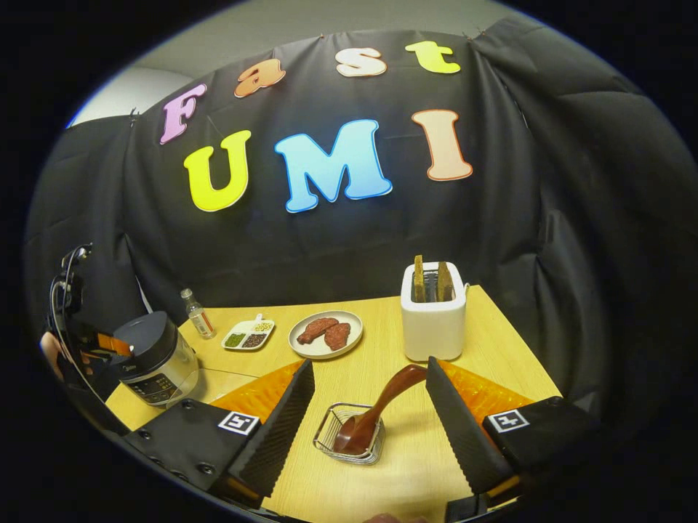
Prompt: Estimate the distance from the camera to the point at (x=530, y=330). Use mm. Return JSON.
Response: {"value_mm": 685}

Prompt: Estimate the distance from the camera to the point at (x=255, y=204). Use mm. Return JSON.
Response: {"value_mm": 759}

Prompt: Estimate the distance from the camera to the point at (x=187, y=347). Use mm. Return JSON.
Response: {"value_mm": 452}

